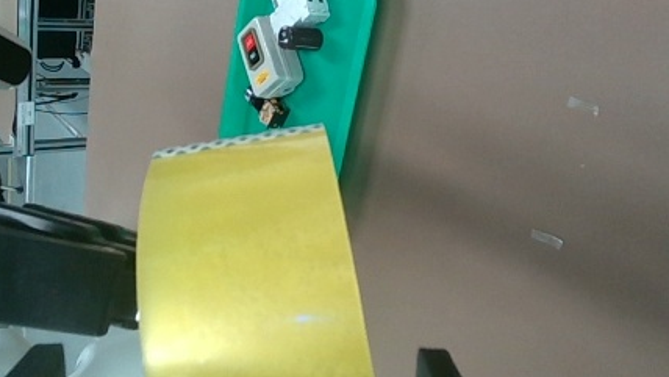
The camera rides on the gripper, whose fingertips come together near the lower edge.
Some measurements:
the tape at (254, 327) fingertip range ... 3.3 cm
